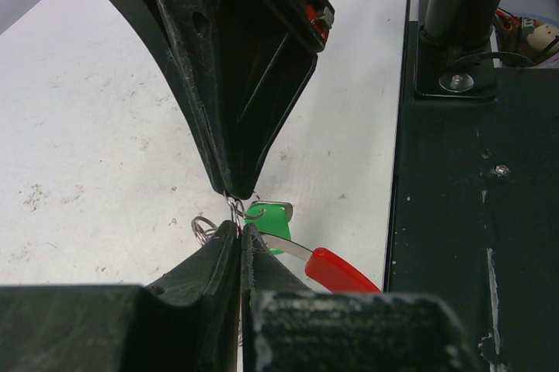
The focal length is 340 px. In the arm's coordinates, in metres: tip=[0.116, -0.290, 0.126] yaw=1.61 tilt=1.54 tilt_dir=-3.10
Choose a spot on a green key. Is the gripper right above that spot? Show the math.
Green key: pixel (275, 212)
Going straight down, the gripper lands at: (274, 309)
Gap right in the image ≈ 0.015 m
Gap up in the image ≈ 0.013 m
Image right, in the arm's axes = (cos(yaw), sin(yaw)) = (cos(1.61), sin(1.61)) = (-0.039, 0.999)
Image up, in the arm's axes = (-sin(yaw), cos(yaw)) = (-0.999, -0.039)
Move = gap right × image right + gap up × image up = 0.015 × (-0.039, 0.999) + 0.013 × (-0.999, -0.039) = (-0.014, 0.014) m
New position = tip + move = (0.116, -0.290) + (-0.014, 0.014) = (0.102, -0.276) m
Length of the move = √((-0.014)² + 0.014²) = 0.01980 m
Lined up (within 0.02 m)? 0.01980 < 0.02, so yes
